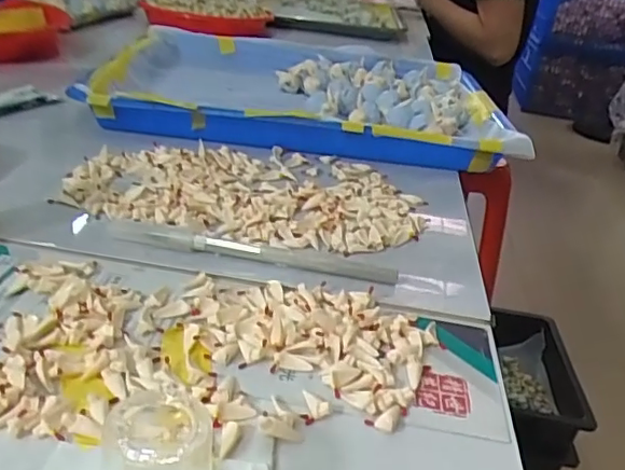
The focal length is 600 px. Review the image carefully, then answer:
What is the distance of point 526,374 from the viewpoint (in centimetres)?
122.3

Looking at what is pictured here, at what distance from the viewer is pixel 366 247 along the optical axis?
0.323 meters

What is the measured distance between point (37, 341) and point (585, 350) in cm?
217.8

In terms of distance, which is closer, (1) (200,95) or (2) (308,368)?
(2) (308,368)

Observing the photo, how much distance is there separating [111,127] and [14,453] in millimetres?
296

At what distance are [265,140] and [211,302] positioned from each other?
0.650ft

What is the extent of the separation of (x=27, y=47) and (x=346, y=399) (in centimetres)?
50.0

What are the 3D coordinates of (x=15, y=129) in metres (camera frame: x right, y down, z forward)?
(-0.204, -0.072, 0.414)

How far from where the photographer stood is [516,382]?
1.200 metres

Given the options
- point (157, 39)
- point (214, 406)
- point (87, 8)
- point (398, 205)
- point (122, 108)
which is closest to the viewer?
point (214, 406)

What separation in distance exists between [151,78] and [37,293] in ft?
1.073

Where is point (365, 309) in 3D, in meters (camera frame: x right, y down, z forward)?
(0.024, 0.034, 0.276)

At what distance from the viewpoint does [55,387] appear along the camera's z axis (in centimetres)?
21.4

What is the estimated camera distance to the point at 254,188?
1.238ft

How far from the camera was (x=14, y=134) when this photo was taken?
407mm

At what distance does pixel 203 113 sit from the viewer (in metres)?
0.418

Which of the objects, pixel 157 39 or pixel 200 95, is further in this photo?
pixel 157 39

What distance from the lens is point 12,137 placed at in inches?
15.85

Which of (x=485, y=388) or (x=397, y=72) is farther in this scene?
(x=397, y=72)

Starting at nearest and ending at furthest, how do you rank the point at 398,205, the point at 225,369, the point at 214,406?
1. the point at 214,406
2. the point at 225,369
3. the point at 398,205

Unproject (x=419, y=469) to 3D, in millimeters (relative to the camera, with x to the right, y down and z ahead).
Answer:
(36, 79, 203)

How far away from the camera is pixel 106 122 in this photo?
0.436 metres

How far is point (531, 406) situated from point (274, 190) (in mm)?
973
